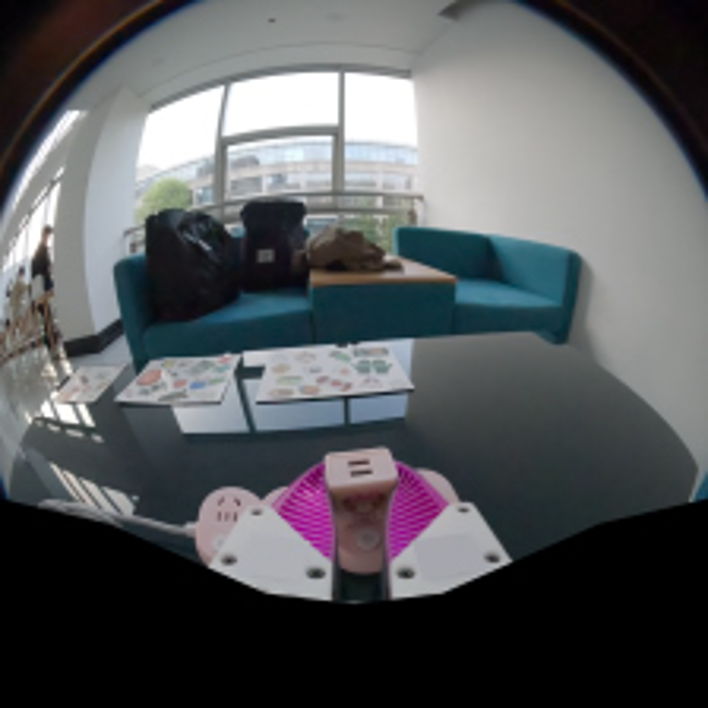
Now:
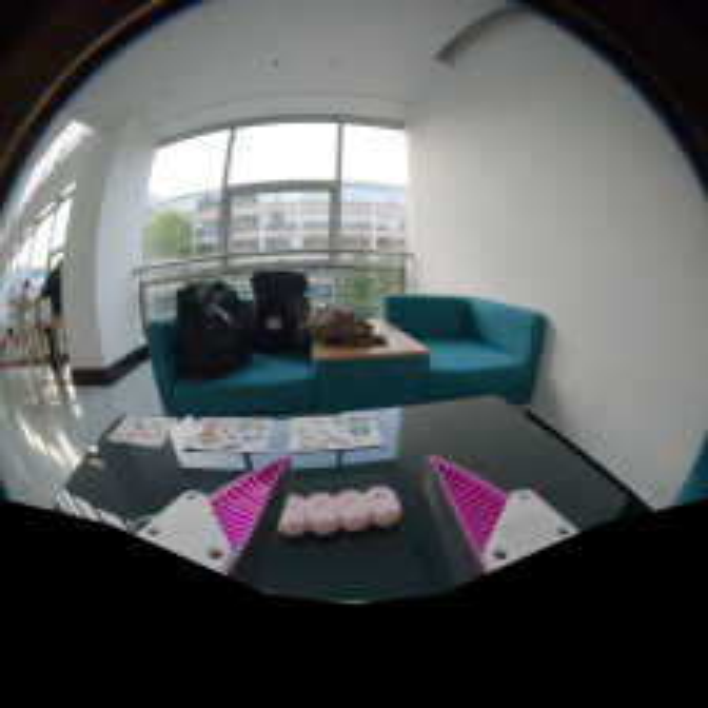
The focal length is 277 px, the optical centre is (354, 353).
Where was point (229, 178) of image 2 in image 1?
[223, 129]
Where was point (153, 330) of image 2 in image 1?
[120, 269]
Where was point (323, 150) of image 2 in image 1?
[325, 97]
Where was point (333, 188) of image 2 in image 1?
[336, 131]
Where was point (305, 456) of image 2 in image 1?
[284, 408]
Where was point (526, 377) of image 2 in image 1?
[561, 321]
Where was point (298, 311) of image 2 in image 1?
[294, 240]
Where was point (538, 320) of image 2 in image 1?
[573, 260]
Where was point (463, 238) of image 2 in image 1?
[480, 176]
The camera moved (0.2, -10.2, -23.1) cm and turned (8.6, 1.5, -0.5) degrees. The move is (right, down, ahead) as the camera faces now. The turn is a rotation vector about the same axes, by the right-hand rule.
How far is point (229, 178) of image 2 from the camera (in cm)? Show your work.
Same point in image 1: (223, 129)
Lens distortion: too large to triangulate
Depth ≈ 253.8 cm
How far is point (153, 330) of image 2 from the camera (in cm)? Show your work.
Same point in image 1: (120, 269)
Lens distortion: too large to triangulate
Depth ≈ 87.0 cm
